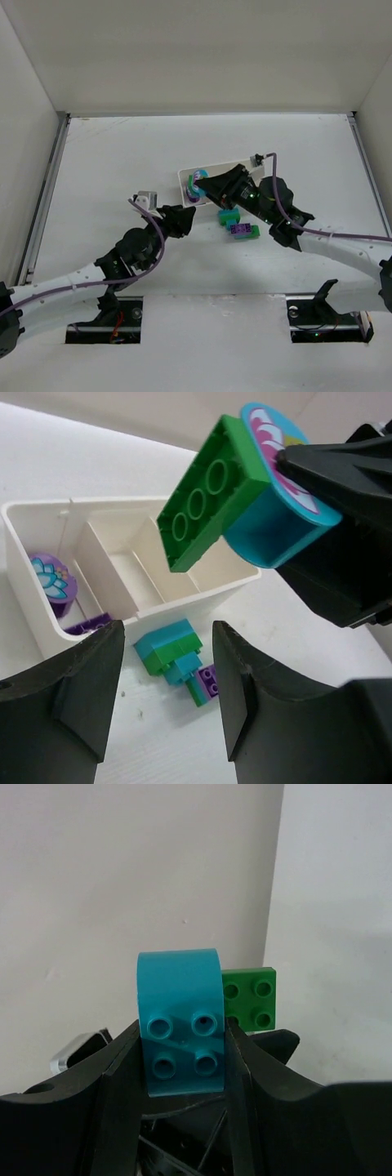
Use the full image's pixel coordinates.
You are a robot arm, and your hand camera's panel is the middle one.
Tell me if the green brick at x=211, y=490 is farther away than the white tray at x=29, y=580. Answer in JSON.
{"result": false}

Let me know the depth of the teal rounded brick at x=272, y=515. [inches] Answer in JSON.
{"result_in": 5.3}

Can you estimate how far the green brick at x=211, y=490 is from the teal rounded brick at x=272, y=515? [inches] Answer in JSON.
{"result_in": 1.1}

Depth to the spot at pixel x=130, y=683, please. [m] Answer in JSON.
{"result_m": 0.331}

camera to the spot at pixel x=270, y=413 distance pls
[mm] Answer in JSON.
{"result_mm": 138}

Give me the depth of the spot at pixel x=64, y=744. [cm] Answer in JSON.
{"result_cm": 7.3}

